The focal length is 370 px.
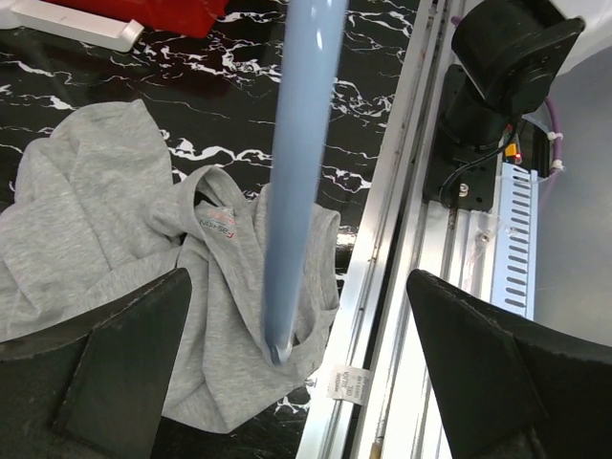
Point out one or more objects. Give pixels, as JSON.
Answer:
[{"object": "hanger", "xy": [296, 171]}]

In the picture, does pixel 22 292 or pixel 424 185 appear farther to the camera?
pixel 424 185

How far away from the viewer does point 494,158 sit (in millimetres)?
397

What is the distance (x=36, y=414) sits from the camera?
6.5cm

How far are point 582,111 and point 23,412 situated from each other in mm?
572

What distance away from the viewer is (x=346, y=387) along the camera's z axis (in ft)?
0.996

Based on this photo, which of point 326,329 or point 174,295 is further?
point 326,329

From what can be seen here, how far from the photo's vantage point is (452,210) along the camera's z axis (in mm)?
379

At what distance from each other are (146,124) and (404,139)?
282 millimetres

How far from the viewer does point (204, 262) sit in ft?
1.003

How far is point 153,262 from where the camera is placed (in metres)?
0.313

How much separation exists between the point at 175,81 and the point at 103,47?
4.26 inches

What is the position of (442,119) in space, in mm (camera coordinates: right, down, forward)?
(148, -125, 407)

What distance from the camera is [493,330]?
0.087m

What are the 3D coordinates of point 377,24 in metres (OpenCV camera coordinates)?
(0.094, -0.281, 0.499)

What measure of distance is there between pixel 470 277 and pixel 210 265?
23.5cm

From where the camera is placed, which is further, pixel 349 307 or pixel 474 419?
pixel 349 307

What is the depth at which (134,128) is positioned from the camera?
0.391 m
